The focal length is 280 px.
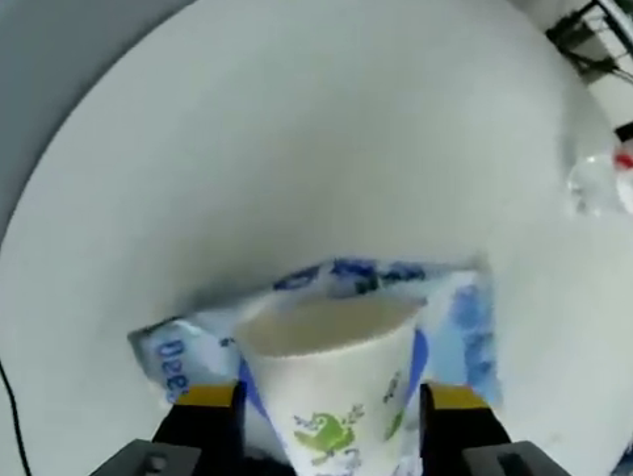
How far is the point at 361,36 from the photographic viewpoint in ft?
0.576

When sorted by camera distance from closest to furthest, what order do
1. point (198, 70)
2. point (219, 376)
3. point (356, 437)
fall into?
point (356, 437)
point (219, 376)
point (198, 70)

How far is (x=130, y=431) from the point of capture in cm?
13.0

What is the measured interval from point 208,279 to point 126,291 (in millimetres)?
59

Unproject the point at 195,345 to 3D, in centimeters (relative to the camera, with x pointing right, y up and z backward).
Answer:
(-6.6, -5.6, -13.1)

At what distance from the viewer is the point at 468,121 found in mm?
177

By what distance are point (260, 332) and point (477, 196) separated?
165 millimetres

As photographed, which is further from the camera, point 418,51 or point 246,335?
point 418,51

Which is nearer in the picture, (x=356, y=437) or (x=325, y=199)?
(x=356, y=437)

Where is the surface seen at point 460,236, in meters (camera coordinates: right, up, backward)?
(0.095, 0.003, -0.166)

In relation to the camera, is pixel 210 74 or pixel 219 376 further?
pixel 210 74

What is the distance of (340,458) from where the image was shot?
0.078 m

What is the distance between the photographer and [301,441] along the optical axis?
0.267ft

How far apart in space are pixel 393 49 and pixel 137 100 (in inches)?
7.74

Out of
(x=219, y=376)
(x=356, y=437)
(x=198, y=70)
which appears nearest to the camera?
(x=356, y=437)

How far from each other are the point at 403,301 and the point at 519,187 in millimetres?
139

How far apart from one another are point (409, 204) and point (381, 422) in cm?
12.5

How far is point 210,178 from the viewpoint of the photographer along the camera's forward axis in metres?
0.154

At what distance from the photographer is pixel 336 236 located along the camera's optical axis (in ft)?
0.518

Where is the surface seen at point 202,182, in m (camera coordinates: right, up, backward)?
(-0.068, 0.034, -0.153)

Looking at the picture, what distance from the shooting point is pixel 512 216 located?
0.173 meters

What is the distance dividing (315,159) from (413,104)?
0.276 ft

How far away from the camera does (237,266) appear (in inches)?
5.94
